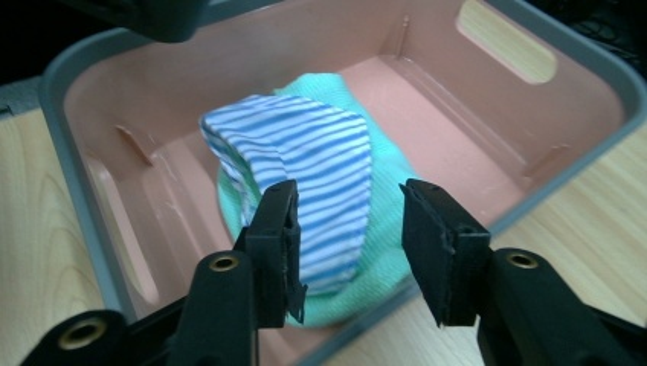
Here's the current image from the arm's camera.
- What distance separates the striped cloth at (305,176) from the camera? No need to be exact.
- Approx. 206 mm.
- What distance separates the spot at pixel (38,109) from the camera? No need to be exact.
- Approx. 258 mm.
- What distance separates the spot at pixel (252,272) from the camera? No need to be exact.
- Approx. 66 mm.
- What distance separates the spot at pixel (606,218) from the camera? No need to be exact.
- Approx. 232 mm.
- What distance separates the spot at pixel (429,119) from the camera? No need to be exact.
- Approx. 266 mm.
